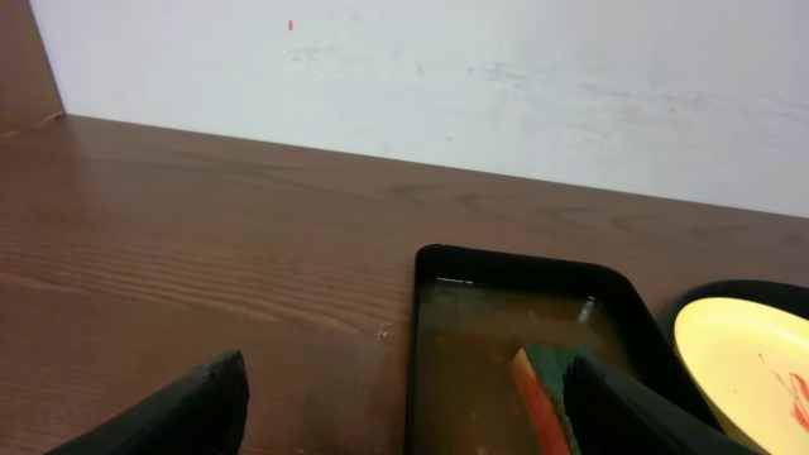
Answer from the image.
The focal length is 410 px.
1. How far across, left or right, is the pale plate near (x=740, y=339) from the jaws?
28.5 cm to the right to line up with the pale plate near (x=740, y=339).
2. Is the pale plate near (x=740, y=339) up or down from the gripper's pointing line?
To aim directly at the pale plate near (x=740, y=339), the end effector must shift, in its own frame, down.
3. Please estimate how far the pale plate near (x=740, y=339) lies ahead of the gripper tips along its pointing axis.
20.1 cm from the fingertips.
